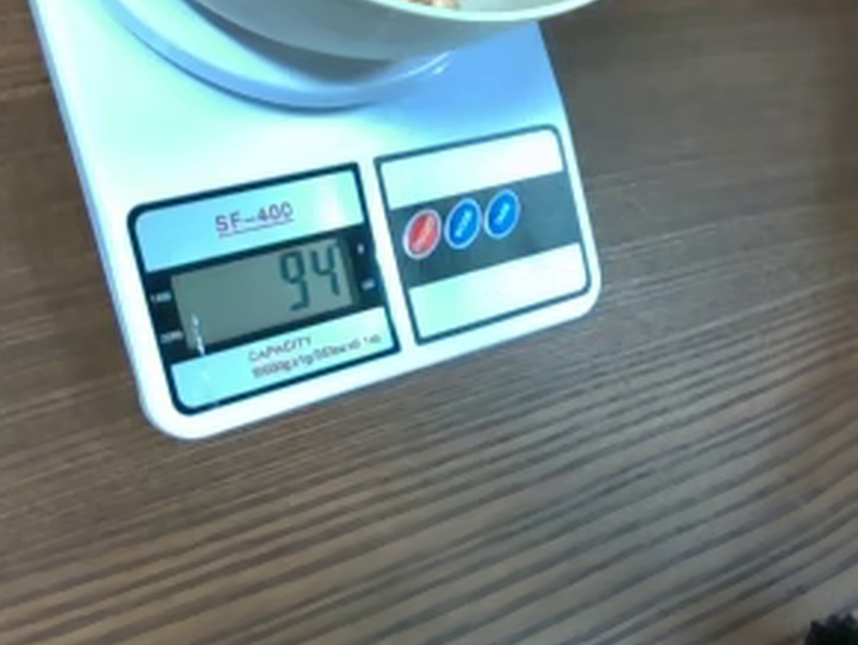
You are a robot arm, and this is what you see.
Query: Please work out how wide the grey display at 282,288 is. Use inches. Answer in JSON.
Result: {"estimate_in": 0.8}
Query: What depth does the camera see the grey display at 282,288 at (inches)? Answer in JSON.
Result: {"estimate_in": 10.3}
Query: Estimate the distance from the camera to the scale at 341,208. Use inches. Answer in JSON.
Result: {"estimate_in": 10.6}
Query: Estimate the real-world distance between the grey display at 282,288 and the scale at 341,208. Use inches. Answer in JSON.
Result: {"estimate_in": 1.1}
